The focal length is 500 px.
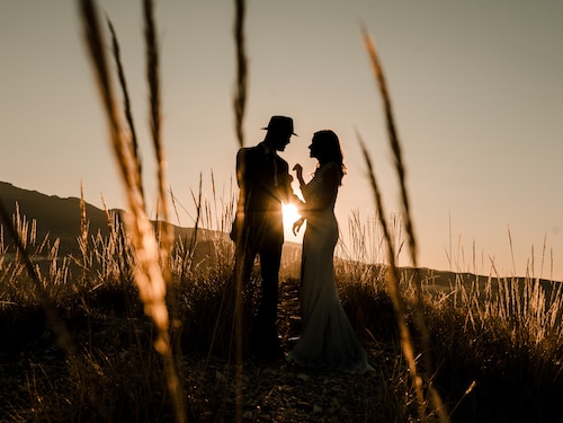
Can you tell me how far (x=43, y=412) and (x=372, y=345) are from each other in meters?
3.68

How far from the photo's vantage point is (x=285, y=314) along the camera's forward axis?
230 inches

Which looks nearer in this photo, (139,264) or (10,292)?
(139,264)

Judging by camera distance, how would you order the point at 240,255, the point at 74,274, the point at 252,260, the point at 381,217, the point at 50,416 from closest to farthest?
the point at 381,217 → the point at 240,255 → the point at 50,416 → the point at 252,260 → the point at 74,274

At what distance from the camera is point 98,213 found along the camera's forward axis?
119 ft

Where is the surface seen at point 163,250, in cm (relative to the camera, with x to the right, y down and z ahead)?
(-18, 6, 78)

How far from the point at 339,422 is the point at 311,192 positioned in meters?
2.23

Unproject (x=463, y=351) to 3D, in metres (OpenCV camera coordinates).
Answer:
(1.59, 1.22, 4.40)

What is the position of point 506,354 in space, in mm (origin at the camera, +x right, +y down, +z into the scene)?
(1997, 1272, 4465)

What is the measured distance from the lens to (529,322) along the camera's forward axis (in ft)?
15.2

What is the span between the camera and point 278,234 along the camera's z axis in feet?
14.5

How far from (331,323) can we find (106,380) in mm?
2673

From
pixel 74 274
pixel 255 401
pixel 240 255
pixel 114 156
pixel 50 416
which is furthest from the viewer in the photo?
pixel 74 274

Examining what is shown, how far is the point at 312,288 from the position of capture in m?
4.69

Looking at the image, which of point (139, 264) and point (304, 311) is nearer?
point (139, 264)

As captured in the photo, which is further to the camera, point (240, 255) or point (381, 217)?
point (240, 255)

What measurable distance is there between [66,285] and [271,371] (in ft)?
9.90

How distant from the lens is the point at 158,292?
0.69 m

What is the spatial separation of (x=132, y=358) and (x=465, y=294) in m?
4.06

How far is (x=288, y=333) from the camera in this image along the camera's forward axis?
5311 millimetres

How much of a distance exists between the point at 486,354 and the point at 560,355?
745 mm

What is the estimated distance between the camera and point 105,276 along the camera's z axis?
577 centimetres

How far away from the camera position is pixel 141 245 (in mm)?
715
